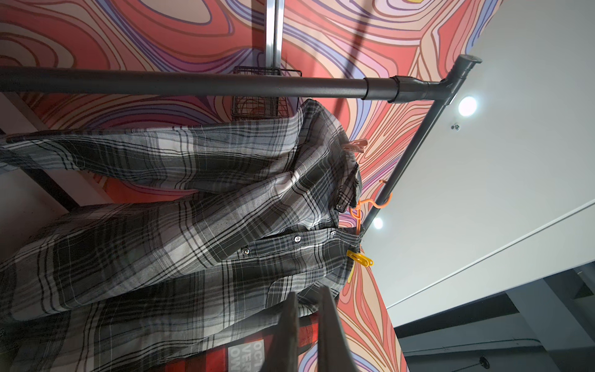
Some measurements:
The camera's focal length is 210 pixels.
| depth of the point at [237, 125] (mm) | 284 |
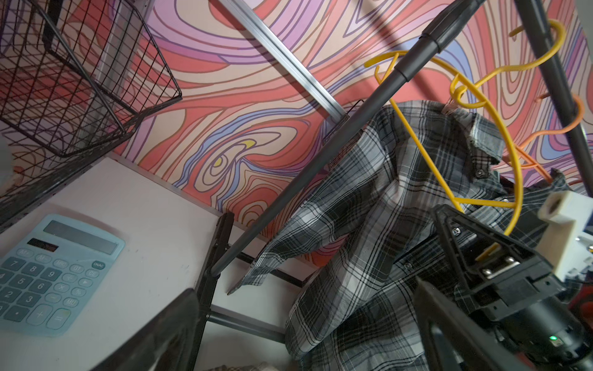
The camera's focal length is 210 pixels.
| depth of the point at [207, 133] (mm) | 546 |
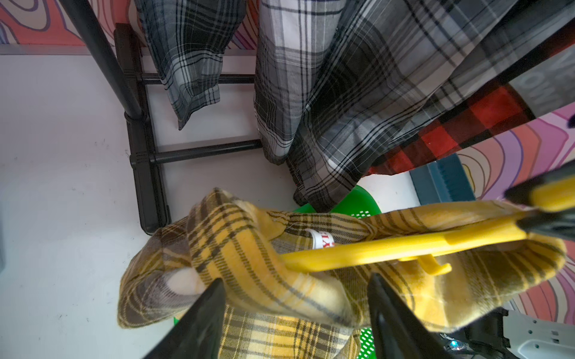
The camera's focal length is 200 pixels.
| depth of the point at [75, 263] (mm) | 293 |
